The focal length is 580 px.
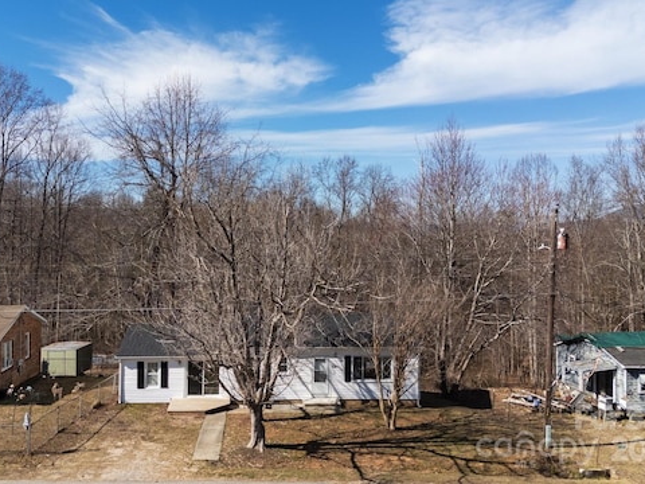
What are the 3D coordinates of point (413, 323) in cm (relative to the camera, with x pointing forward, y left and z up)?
(1983, -305, -276)

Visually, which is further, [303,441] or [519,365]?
[519,365]

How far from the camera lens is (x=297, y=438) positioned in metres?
18.2

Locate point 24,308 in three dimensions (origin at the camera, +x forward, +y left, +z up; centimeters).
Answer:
(2559, 1361, -305)

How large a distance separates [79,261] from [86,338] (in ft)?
16.7

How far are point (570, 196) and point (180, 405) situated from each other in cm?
3199

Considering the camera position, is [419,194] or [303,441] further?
[419,194]

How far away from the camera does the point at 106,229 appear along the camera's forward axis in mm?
36084

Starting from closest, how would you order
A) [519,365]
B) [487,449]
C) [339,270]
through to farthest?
1. [487,449]
2. [339,270]
3. [519,365]

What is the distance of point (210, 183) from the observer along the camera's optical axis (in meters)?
19.7

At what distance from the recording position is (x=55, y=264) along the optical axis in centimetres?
3732

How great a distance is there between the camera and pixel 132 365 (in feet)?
73.4

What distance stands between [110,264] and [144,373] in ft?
43.4

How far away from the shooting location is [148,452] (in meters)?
16.2

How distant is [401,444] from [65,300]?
26343 millimetres

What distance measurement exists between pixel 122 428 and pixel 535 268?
2084 cm

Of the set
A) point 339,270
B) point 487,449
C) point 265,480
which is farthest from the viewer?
point 339,270

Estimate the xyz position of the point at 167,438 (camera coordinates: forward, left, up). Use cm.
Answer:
(1768, 483, -612)

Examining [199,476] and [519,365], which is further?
[519,365]

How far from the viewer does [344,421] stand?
20.6 metres

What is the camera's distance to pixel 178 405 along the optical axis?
2148 cm

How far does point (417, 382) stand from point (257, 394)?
9.53 m

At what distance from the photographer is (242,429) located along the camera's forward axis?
19004mm
